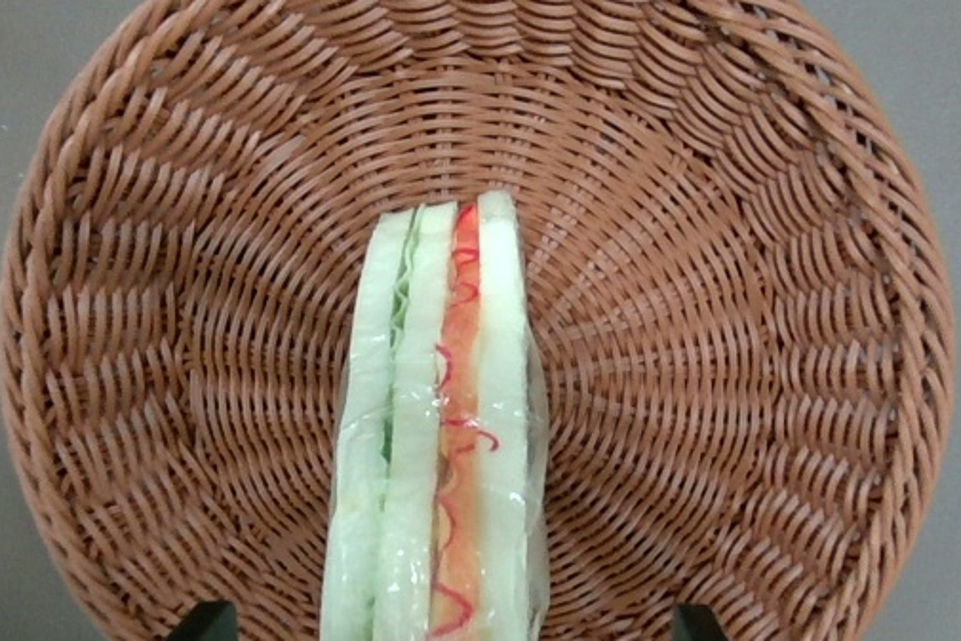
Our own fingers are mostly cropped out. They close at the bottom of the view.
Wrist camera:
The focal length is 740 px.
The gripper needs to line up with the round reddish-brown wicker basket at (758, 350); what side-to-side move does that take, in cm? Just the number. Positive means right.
+9.8

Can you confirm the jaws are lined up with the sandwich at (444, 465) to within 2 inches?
yes

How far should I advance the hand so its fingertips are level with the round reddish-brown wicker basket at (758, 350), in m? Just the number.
0.102

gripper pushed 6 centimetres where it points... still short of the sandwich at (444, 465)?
no

